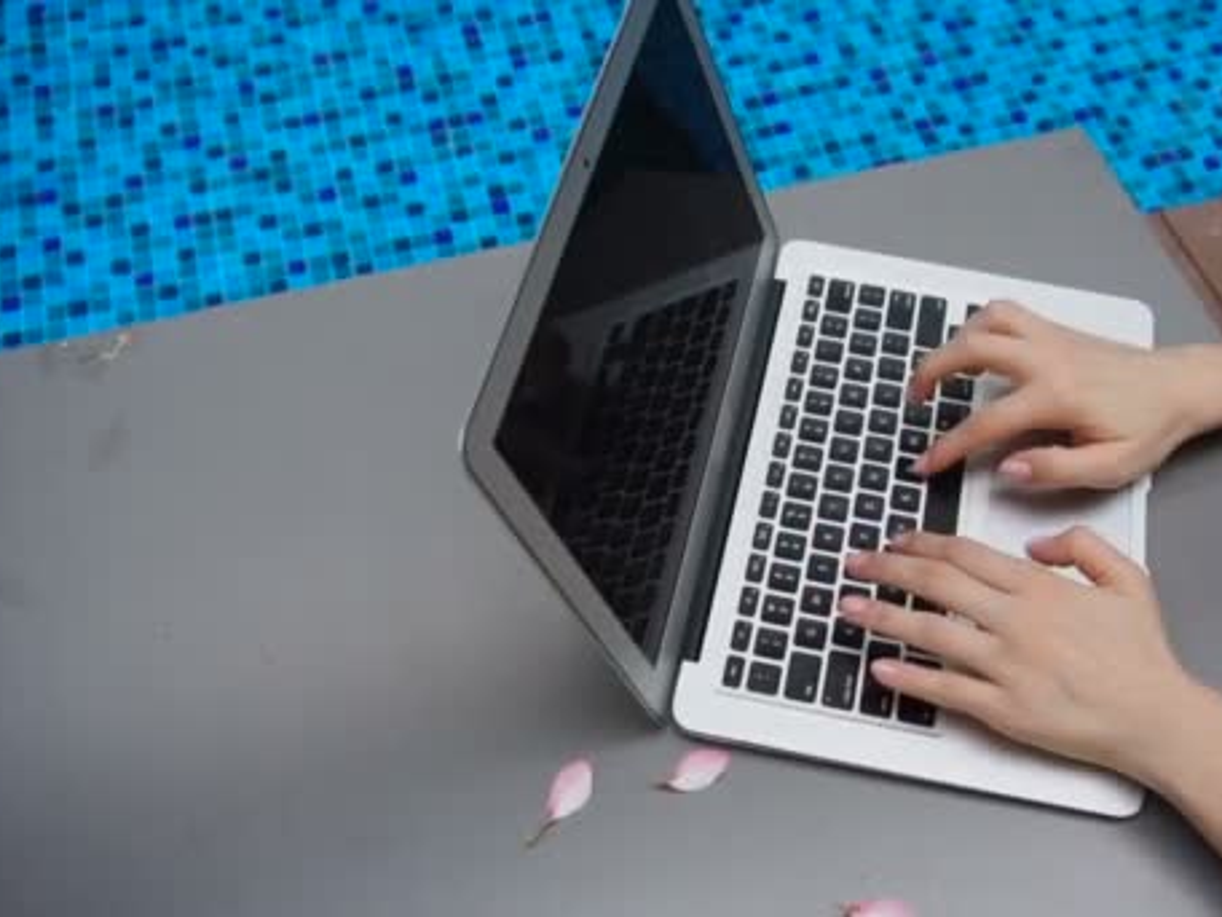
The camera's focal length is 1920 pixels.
[INFO] the laptop keyboard at column 845, row 497 length estimate (cm): 25.8
[INFO] the laptop hinge at column 732, row 481 real-world length (cm): 23.0
